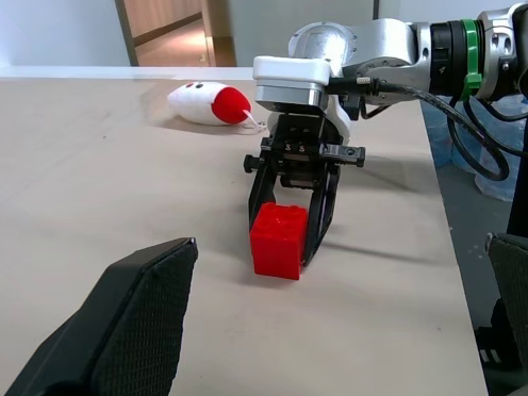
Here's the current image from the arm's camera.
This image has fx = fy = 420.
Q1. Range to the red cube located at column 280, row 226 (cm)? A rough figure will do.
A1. About 26 cm from the camera.

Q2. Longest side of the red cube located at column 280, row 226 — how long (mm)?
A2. close to 47 mm

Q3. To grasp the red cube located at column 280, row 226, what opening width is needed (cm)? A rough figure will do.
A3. Just about 3 cm.

